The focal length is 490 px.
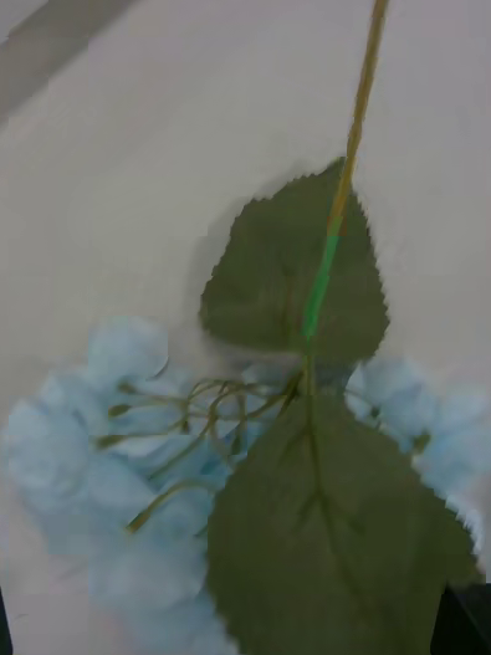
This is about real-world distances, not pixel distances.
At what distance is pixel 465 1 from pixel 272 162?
0.131 meters

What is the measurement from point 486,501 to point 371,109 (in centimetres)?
20.5

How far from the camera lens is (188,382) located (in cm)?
22.4

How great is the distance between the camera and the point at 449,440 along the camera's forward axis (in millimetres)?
243

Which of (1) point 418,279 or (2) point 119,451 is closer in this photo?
(2) point 119,451

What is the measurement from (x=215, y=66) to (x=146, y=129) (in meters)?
0.045

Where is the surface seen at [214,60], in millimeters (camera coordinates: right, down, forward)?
(-15, -125, 233)

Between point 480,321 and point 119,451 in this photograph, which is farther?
point 480,321

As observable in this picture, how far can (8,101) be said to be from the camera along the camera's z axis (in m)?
0.216

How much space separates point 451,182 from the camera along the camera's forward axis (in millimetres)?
252

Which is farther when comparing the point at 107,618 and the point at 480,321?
the point at 480,321

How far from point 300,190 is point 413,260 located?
0.068 metres

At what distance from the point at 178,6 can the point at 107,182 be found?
0.089 m

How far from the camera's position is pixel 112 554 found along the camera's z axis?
21.4 centimetres

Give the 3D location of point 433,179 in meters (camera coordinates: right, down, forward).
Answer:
(0.093, -0.073, 0.250)

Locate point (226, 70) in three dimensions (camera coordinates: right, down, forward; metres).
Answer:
(-0.009, -0.120, 0.234)

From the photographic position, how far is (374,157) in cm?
24.5

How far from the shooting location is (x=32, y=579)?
0.208m

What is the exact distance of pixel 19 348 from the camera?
0.693 feet

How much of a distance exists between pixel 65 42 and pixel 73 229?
0.276 feet

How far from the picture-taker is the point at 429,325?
9.70 inches
